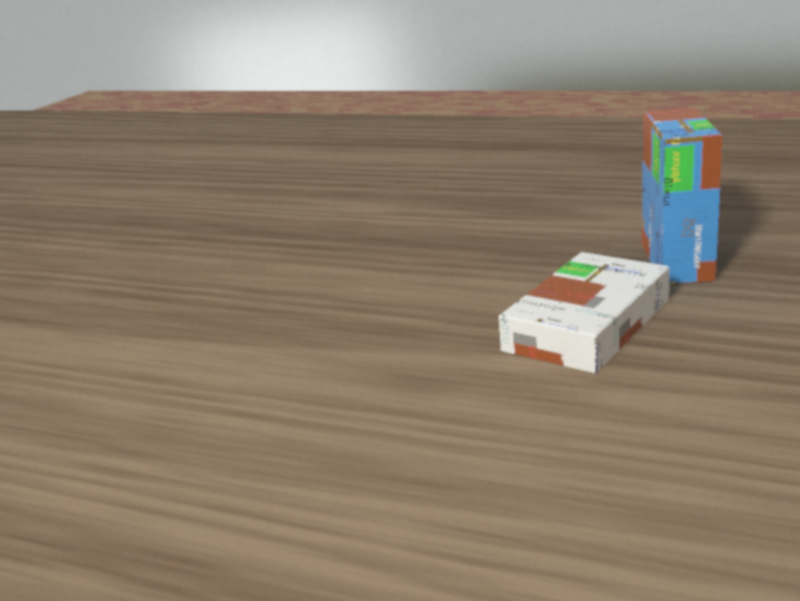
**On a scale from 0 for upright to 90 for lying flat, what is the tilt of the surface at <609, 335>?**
1°.

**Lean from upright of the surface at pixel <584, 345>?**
0°.

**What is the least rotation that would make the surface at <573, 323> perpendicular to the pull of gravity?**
2°.

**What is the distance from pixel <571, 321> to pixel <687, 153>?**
4.5 inches.

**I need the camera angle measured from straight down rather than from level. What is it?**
65°.

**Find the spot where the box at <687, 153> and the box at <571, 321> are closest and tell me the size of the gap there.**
0.6 inches.

